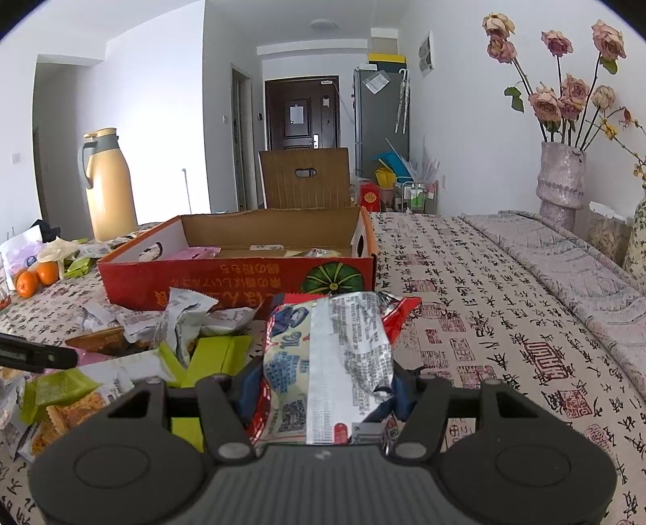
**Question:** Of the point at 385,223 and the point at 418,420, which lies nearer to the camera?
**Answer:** The point at 418,420.

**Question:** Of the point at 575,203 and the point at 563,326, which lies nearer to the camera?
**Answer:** The point at 563,326.

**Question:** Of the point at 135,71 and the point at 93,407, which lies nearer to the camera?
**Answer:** The point at 93,407.

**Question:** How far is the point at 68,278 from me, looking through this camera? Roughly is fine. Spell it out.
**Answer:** Forty-four centimetres.

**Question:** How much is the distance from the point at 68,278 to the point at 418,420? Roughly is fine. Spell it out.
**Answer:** Sixty-six centimetres.

